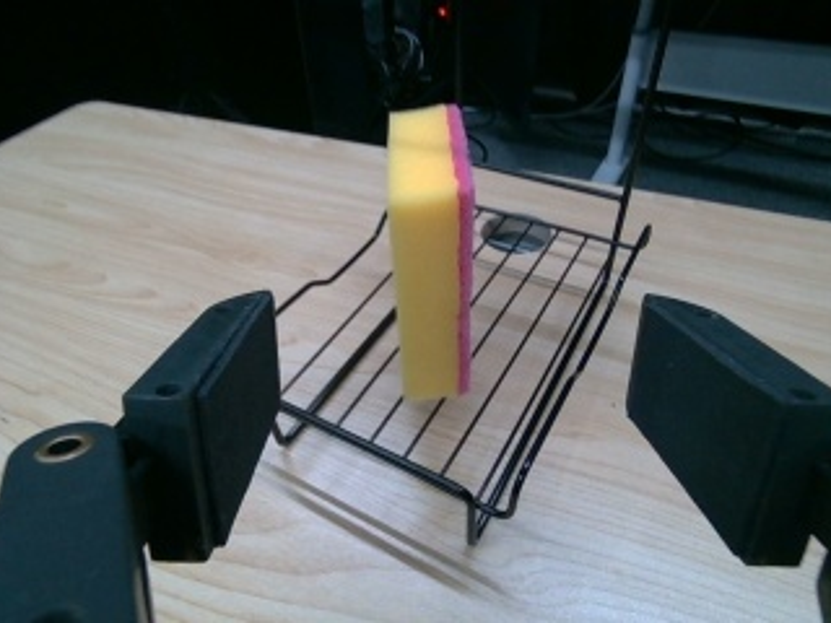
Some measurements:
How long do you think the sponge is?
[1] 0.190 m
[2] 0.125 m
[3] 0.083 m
2
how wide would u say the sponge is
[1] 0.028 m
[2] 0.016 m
1
